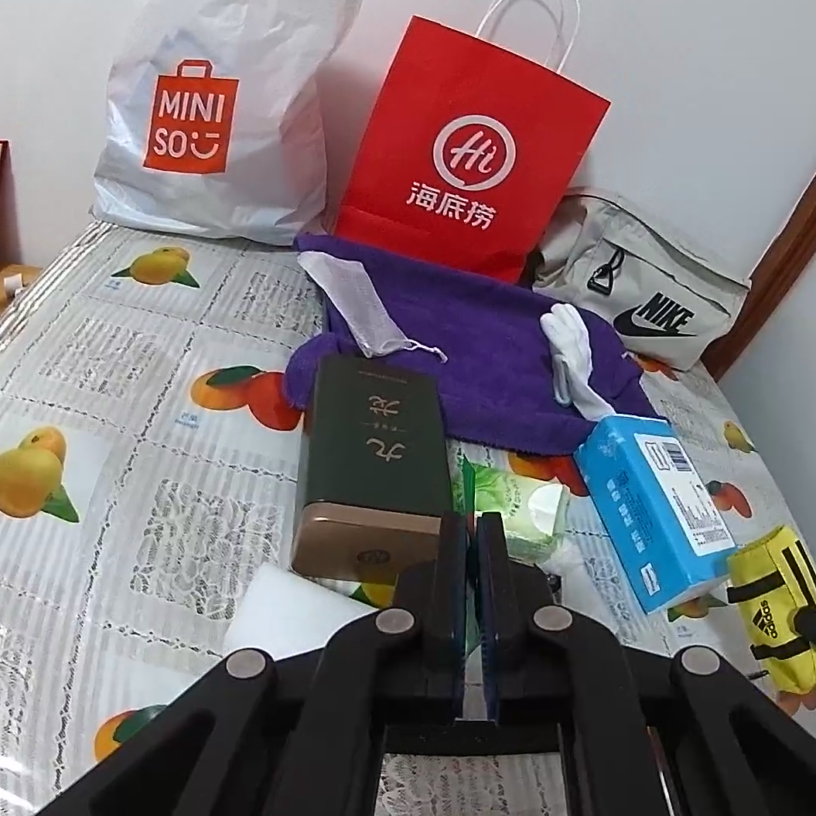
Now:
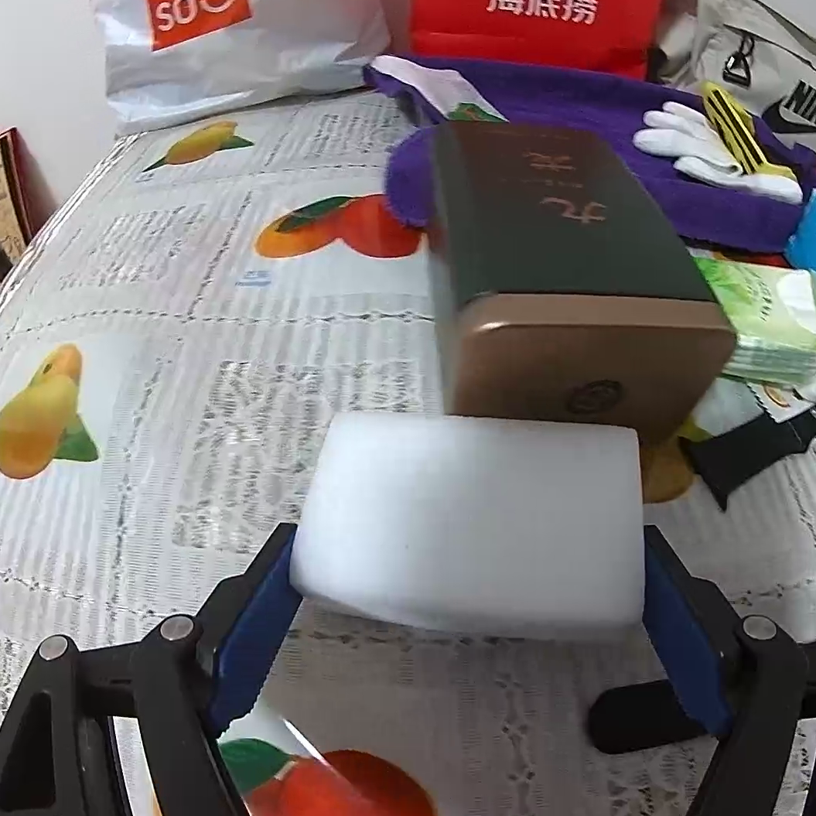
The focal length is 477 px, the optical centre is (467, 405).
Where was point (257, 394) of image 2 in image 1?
[184, 507]
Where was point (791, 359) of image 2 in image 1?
[524, 546]
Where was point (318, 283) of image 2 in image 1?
[229, 437]
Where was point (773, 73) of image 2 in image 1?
[634, 285]
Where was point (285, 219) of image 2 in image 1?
[213, 374]
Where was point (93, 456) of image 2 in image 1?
[74, 519]
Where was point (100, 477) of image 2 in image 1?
[80, 535]
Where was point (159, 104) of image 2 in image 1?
[134, 207]
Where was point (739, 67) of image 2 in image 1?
[604, 278]
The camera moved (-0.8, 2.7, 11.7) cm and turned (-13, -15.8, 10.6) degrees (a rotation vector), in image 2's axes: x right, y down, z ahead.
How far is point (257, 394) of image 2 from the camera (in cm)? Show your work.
Match in image 1: (184, 507)
Lens distortion: too large to triangulate
Depth: about 15.8 cm
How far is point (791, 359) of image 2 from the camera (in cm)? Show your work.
Match in image 1: (524, 546)
Lens distortion: too large to triangulate
Depth: about 16.0 cm
